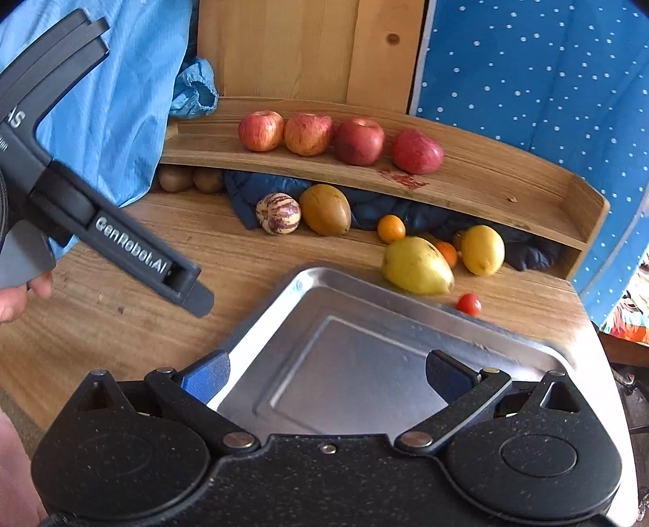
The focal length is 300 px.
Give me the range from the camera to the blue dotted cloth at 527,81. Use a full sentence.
The camera depth at the blue dotted cloth at 527,81 is 286 millimeters.
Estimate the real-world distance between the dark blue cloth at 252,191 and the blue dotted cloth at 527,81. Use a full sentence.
A straight line from the dark blue cloth at 252,191 to the blue dotted cloth at 527,81 would be 416 millimeters long.
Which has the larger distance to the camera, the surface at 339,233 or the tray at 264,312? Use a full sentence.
Comparing how far the surface at 339,233 and the tray at 264,312 are from the camera, the farther is the surface at 339,233.
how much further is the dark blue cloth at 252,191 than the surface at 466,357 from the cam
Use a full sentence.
The additional distance from the camera to the dark blue cloth at 252,191, beyond the surface at 466,357, is 119 millimeters.
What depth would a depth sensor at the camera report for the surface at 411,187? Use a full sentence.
In this image, the depth of the surface at 411,187 is roughly 346 millimeters.
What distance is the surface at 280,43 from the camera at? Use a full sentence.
Looking through the camera, the surface at 280,43 is about 351 millimeters away.
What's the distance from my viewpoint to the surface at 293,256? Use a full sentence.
The camera is separated from the surface at 293,256 by 331 millimeters.
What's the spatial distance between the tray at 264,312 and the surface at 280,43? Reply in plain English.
Straight-line distance, the tray at 264,312 to the surface at 280,43: 395 millimeters.
